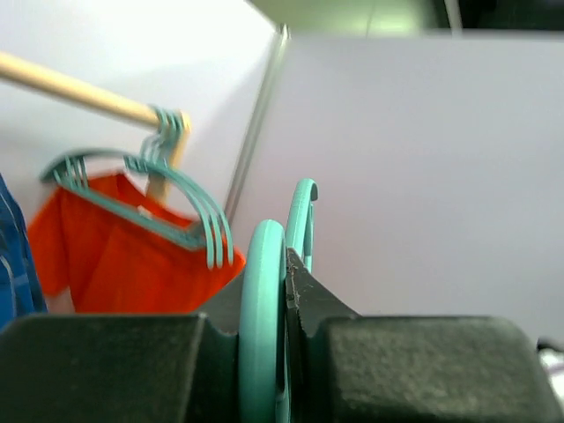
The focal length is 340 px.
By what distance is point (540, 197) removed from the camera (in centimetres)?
64.0

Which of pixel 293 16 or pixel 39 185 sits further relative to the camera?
pixel 293 16

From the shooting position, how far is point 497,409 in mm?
29

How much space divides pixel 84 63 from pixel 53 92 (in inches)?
10.13

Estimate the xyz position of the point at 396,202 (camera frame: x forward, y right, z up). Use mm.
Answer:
(792, 260, 29)

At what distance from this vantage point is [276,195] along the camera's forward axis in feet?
3.210

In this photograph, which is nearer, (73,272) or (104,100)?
(104,100)

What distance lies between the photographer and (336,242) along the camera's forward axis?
865 mm

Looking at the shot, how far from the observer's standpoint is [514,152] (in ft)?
2.203

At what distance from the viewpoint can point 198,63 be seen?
0.818 m

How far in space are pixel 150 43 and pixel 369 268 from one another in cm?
69.0

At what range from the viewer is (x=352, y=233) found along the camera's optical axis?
0.844 m

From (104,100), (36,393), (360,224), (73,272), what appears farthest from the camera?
(360,224)

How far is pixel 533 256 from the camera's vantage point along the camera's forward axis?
0.636m

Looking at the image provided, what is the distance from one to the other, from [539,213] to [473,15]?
79.24 inches

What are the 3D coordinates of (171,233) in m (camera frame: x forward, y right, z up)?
(0.554, -0.181, -0.031)

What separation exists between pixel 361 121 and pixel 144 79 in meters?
0.512

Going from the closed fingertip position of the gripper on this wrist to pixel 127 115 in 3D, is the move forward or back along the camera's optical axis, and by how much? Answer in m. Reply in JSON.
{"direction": "forward", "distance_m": 0.352}

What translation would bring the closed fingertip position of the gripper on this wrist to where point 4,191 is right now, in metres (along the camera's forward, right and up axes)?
(0.254, -0.329, 0.047)

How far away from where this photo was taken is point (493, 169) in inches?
27.09

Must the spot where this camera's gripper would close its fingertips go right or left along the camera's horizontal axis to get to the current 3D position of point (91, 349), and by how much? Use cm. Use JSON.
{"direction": "left", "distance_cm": 1.6}

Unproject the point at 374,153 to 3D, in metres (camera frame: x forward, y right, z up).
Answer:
(0.833, 0.220, 0.148)

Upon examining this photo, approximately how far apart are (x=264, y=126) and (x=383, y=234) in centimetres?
47.9

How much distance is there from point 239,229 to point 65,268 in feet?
1.547

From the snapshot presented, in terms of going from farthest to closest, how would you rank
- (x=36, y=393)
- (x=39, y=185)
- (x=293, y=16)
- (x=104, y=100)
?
(x=293, y=16) > (x=39, y=185) > (x=104, y=100) > (x=36, y=393)

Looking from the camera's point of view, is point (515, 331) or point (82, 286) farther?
point (82, 286)

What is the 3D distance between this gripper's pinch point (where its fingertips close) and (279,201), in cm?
82.4
